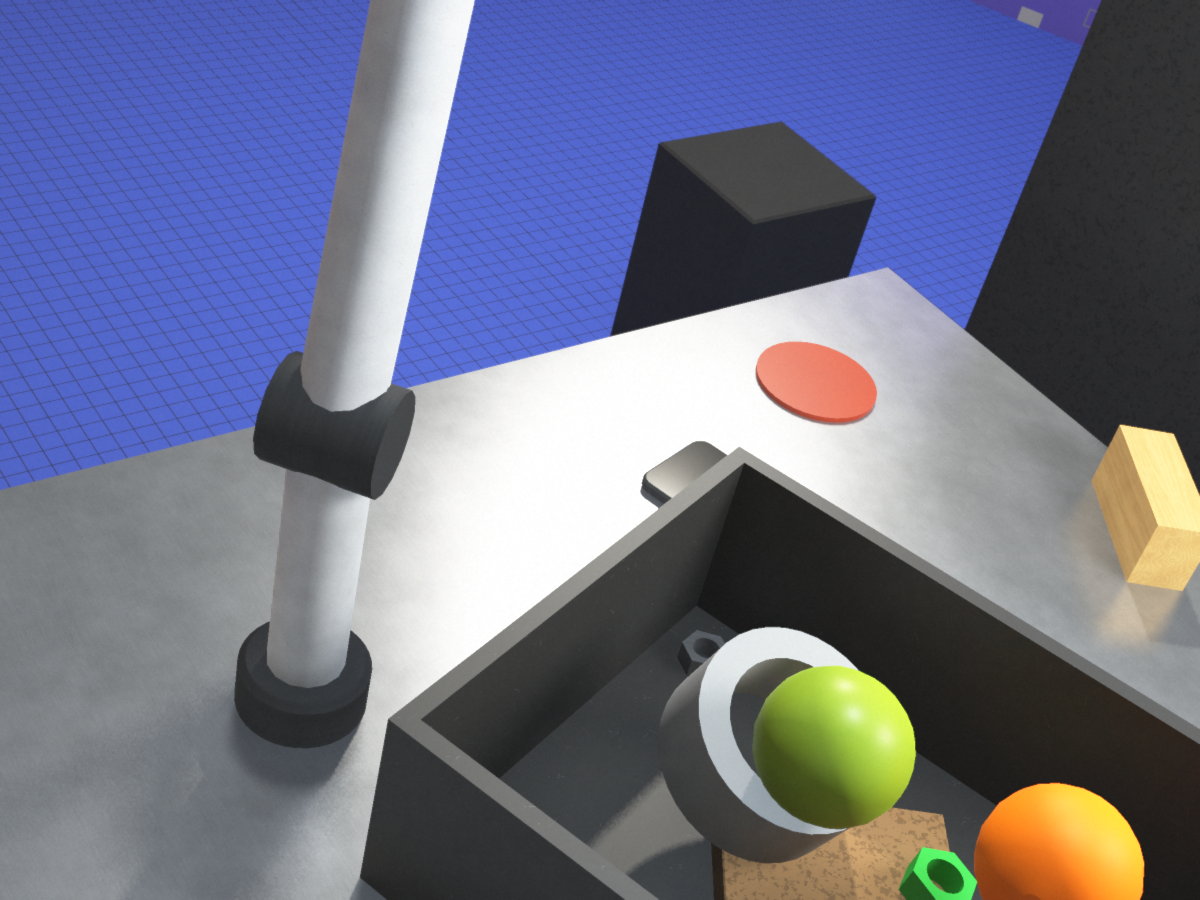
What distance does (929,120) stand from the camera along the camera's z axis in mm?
3504

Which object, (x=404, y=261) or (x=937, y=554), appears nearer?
(x=404, y=261)

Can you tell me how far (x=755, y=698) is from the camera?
37.90 inches

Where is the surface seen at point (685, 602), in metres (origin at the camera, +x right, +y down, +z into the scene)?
(0.052, 0.092, 0.990)

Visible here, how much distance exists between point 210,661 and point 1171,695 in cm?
59.4

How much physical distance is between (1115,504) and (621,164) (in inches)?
80.35

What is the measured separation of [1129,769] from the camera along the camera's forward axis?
2.854 ft

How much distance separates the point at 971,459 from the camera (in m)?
1.20

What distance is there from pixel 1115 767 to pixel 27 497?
0.64 metres

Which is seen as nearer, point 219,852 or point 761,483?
point 219,852

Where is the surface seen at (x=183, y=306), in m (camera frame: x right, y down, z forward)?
(-0.629, -0.217, 2.483)

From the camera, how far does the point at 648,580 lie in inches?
35.85

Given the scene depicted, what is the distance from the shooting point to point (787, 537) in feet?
3.10

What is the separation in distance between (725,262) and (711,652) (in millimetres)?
1409

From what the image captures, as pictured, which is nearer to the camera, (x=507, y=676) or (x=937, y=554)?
(x=507, y=676)

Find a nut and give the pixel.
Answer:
[939, 873]

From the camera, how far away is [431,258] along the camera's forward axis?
271.8 cm

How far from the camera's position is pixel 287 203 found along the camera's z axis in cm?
275.8
